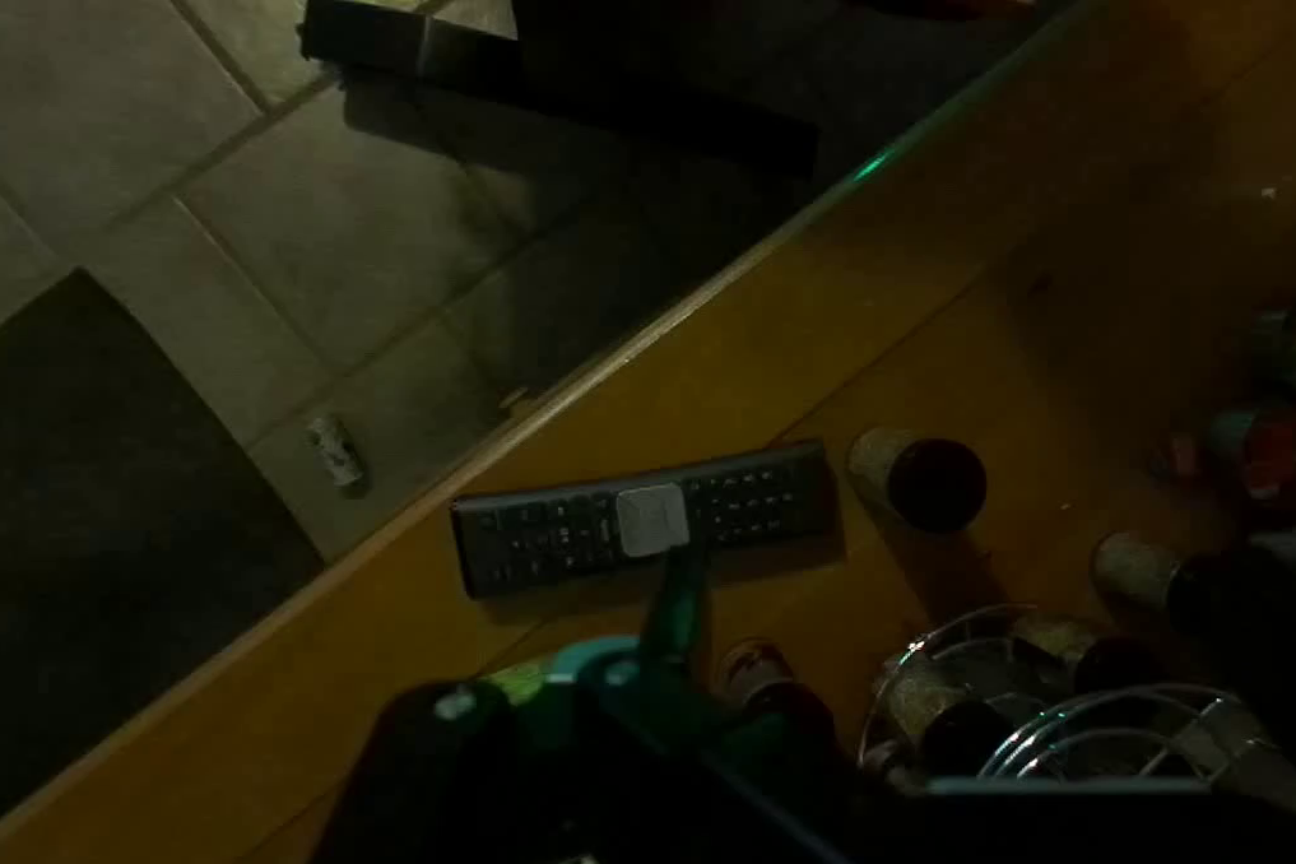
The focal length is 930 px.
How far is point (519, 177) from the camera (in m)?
1.306
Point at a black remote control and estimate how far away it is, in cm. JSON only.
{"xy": [535, 537], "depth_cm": 46.5}
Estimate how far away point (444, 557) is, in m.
0.477
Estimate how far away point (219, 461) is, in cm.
126.6
